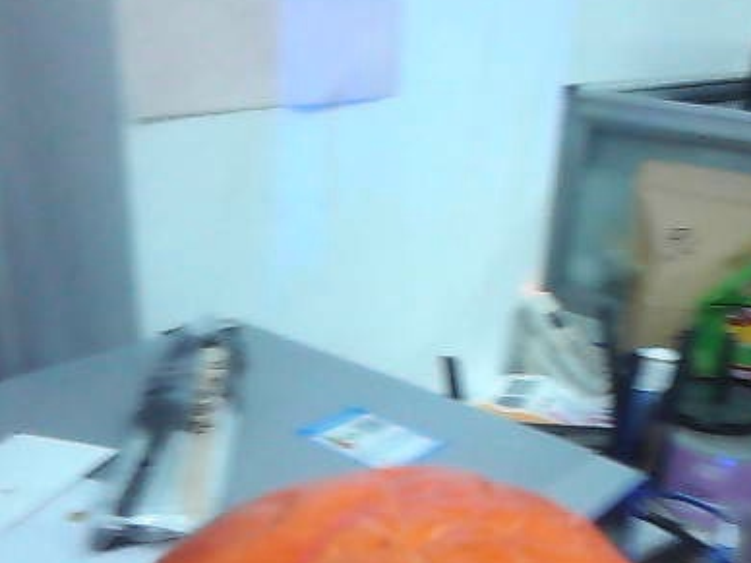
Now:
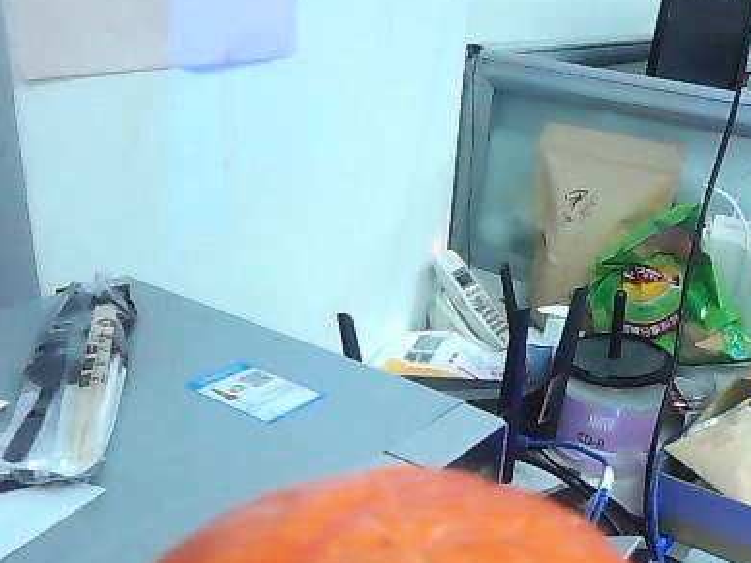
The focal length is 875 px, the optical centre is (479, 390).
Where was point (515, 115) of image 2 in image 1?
[611, 153]
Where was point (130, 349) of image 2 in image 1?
[242, 394]
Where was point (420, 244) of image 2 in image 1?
[511, 287]
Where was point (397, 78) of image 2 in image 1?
[495, 117]
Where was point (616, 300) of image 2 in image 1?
[723, 343]
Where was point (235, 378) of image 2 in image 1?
[349, 425]
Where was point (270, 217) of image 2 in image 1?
[367, 258]
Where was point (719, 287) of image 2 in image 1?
out of view
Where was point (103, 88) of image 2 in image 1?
[210, 128]
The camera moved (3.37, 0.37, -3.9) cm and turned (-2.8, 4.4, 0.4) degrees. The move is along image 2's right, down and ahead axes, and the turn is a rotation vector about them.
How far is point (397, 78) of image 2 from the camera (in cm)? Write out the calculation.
Same point in image 1: (495, 117)
Lens distortion: small
Corrected for the turn = (495, 117) rotated by (2.8, -4.4, -0.4) degrees = (425, 69)
Disparity in x = 425 - 397 = 28 px
Pixels from centre = 425 - 479 = -54 px
Depth = (focal length * move right - pixels from centre * move ahead) / disparity = (875 * 3.37 - (-54) * (-3.9)) / 28 = (2948.75 - 210.6) / 28 = 2738.15 / 28 = 97.8 cm
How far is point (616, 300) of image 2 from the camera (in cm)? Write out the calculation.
Same point in image 1: (723, 343)
Lens distortion: small
Corrected for the turn = (723, 343) rotated by (2.8, -4.4, -0.4) degrees = (652, 300)
Disparity in x = 652 - 616 = 36 px
Pixels from centre = 652 - 479 = 173 px
Depth = (focal length * move right - pixels from centre * move ahead) / disparity = (875 * 3.37 - 173 * (-3.9)) / 36 = (2948.75 - (-674.7)) / 36 = 3623.45 / 36 = 100.7 cm
